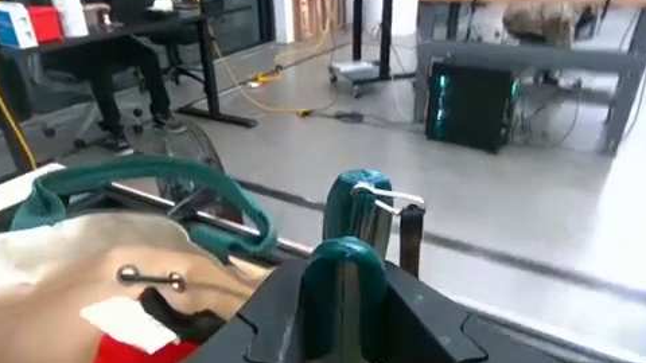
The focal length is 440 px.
<question>The point at x=470, y=129 or the point at x=121, y=15: which one is nearer the camera?</question>
<answer>It looks like the point at x=121, y=15 is nearer.</answer>
<question>The point at x=244, y=43 or the point at x=534, y=222, farther from camera?</question>
<answer>The point at x=244, y=43, by depth.</answer>
<question>is the camera less than 20 feet away from the point at x=377, y=125</question>
<answer>Yes</answer>
<question>Check whether the distance from the camera to the point at x=446, y=207 exceeds 3 feet.</question>
<answer>Yes</answer>
<question>Less than 8 feet from the camera: is that where the point at x=388, y=127 is?</question>
<answer>No</answer>
